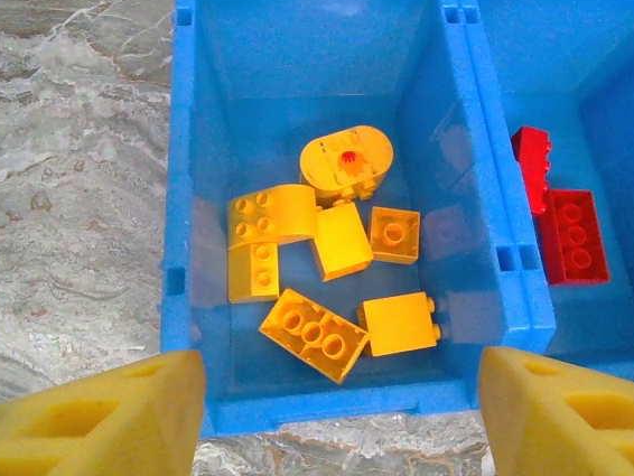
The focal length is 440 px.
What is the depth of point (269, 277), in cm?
25.8
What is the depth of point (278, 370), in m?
0.273
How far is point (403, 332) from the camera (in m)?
0.255
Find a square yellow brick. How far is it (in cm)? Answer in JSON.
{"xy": [393, 226], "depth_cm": 29.0}
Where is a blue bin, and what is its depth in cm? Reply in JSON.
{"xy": [291, 55], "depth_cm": 29.1}
